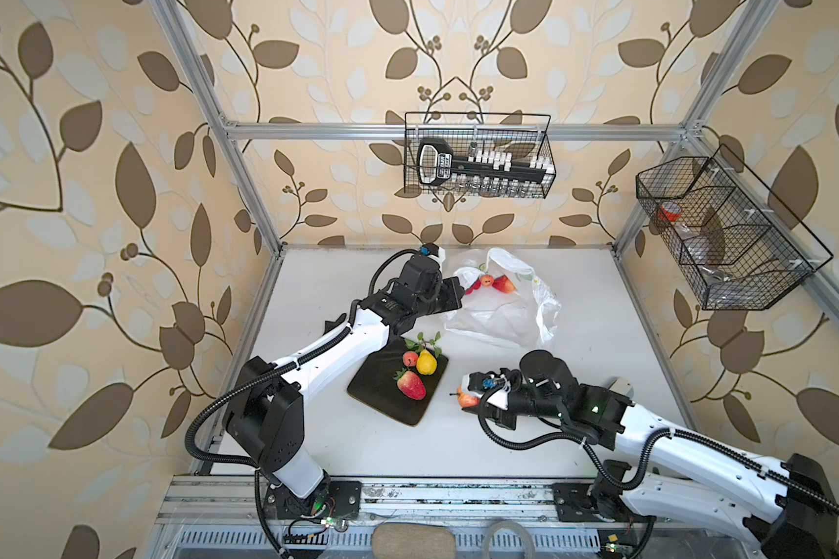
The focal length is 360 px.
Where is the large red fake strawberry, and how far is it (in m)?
(411, 385), 0.867 m
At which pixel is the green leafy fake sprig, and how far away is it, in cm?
(419, 345), 96.3 cm
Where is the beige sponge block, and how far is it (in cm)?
(414, 539), 68.1 cm
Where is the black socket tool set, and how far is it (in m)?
(490, 171), 0.847 m
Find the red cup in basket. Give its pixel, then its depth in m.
(670, 209), 0.890 m
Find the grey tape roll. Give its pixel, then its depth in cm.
(487, 538), 70.7 cm
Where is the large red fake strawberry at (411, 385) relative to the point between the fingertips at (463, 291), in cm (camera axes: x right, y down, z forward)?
-12.0, 22.7, 4.3
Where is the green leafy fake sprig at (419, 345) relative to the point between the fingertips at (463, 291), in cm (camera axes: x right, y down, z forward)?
-10.3, 14.6, 13.9
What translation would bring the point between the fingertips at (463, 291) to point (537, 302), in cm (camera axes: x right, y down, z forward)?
15.3, 2.2, -5.1
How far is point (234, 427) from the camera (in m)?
0.468
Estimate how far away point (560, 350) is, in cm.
98.7
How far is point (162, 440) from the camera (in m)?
0.753
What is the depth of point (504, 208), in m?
1.148
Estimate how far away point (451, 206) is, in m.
1.142
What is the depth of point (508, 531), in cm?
72.1
